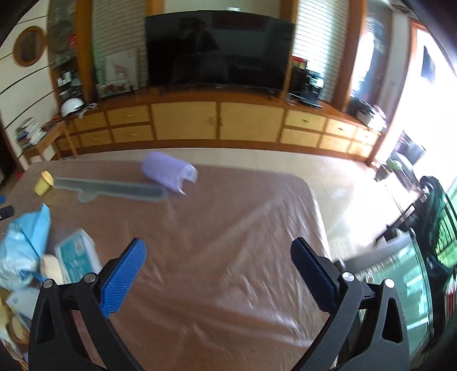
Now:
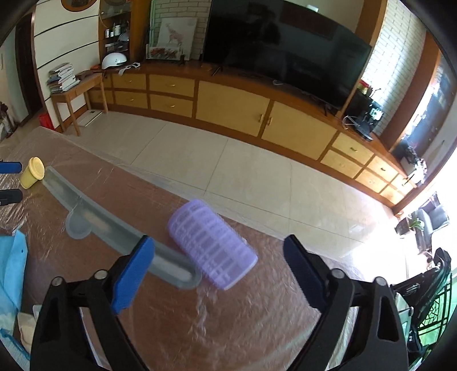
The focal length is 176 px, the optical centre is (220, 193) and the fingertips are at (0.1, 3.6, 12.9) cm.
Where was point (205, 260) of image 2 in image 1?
[166, 175]
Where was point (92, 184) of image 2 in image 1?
[90, 173]
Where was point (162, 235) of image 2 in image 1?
[141, 177]
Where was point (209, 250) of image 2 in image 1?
[165, 170]
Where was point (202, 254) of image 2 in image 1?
[163, 173]
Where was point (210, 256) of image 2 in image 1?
[168, 172]
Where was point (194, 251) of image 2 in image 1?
[158, 174]
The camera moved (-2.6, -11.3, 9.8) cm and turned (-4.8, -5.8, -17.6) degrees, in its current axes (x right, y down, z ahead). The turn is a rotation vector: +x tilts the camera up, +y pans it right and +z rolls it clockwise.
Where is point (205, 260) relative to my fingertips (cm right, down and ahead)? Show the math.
Same point in image 1: (166, 175)
Lens distortion: small
Corrected for the turn = (166, 175) rotated by (4.8, 5.8, 17.6) degrees = (194, 148)
Parallax in y = 148 − 260 = -112 px
Pixels from centre = 148 − 193 = -45 px
Depth = (focal length × move down − pixels from centre × move ahead) / parallax = (176 × (-11.3) − (-45) × 9.8) / (-112) = (-1988.8 − (-441)) / (-112) = -1547.8 / (-112) = 13.8 cm
Right of the camera ≈ -1.2 cm
Down from the camera ≈ 5.5 cm
Offset = (right, down, depth) − fingertips = (-1.2, 5.5, 13.8) − (0.1, 3.6, 12.9) = (-1.3, 1.9, 0.9) cm
Between the fingers? no
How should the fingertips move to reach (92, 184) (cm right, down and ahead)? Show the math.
Same point in image 1: (90, 173)
Lens distortion: too large to triangulate
Estimated depth ≈ 17.4 cm
Right of the camera ≈ -15.7 cm
Down from the camera ≈ -1.1 cm
Offset = (right, down, depth) − fingertips = (-15.7, -1.1, 17.4) − (0.1, 3.6, 12.9) = (-15.8, -4.7, 4.5) cm
Between the fingers? no
